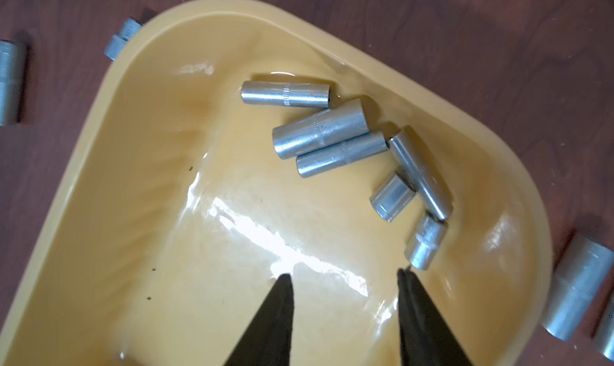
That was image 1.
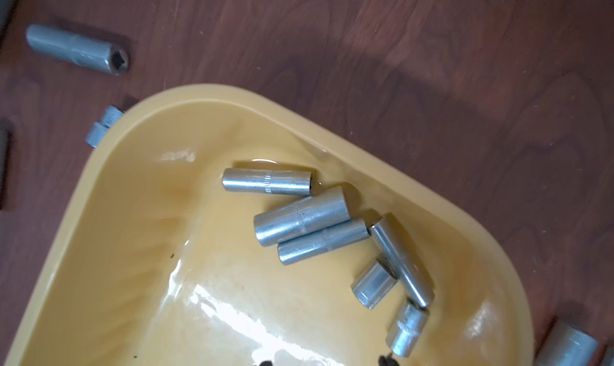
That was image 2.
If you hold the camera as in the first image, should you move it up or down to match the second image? up
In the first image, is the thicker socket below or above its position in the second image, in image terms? above
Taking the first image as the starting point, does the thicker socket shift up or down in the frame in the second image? down
